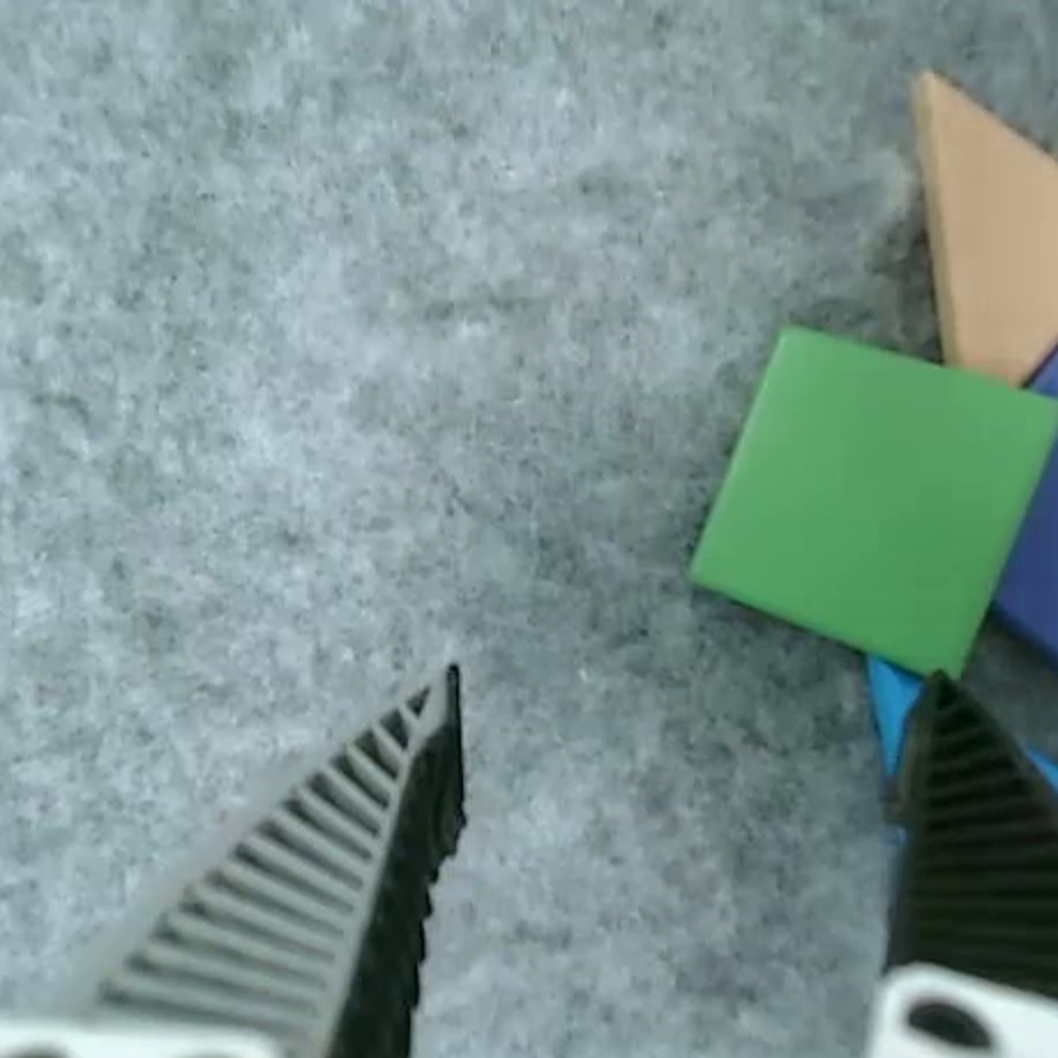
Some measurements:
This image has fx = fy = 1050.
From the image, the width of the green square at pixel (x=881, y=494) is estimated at 3 centimeters.
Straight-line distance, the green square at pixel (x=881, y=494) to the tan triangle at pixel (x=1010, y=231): 4 centimeters.
